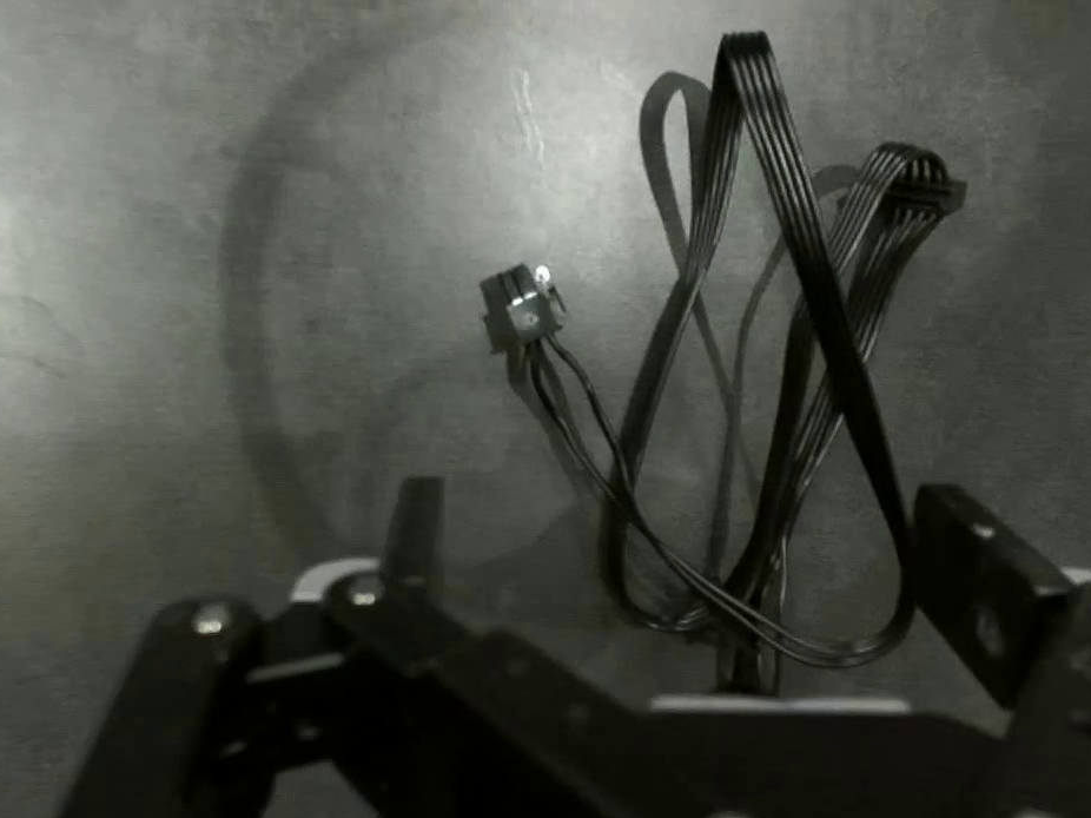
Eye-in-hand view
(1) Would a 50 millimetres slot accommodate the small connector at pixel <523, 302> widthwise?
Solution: yes
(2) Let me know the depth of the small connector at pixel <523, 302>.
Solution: 24.2 centimetres
